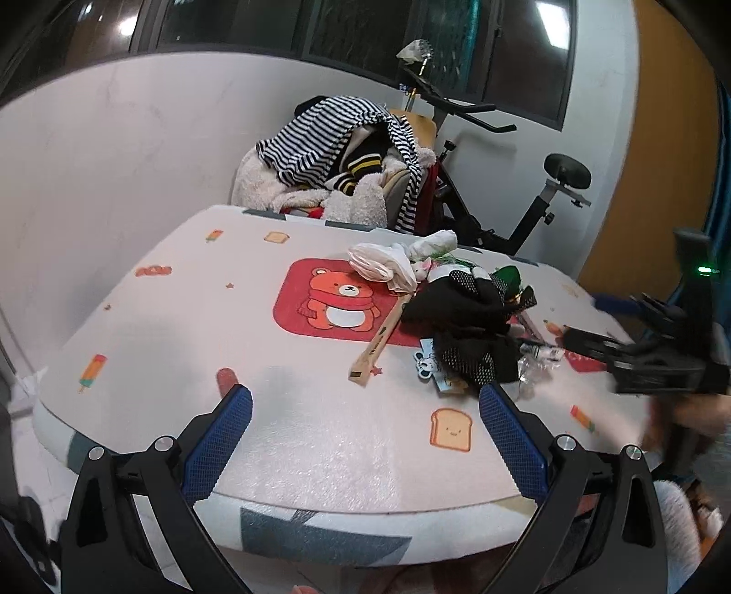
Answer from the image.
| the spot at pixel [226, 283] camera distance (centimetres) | 34.3 |
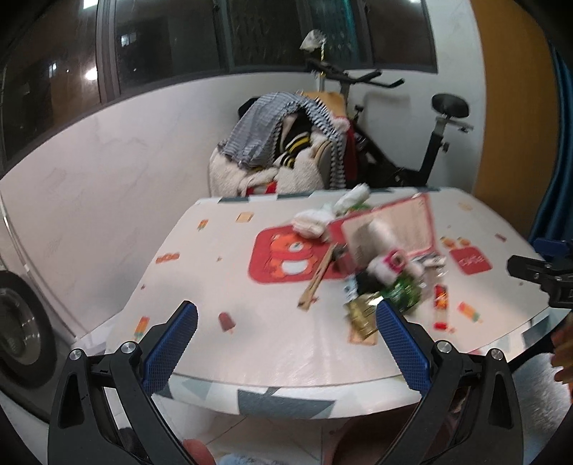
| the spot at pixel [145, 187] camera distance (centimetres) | 88.6 |
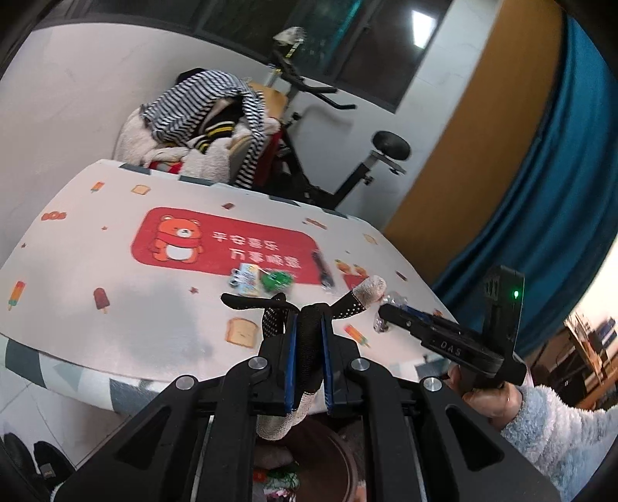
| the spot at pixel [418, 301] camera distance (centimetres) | 55.0 |
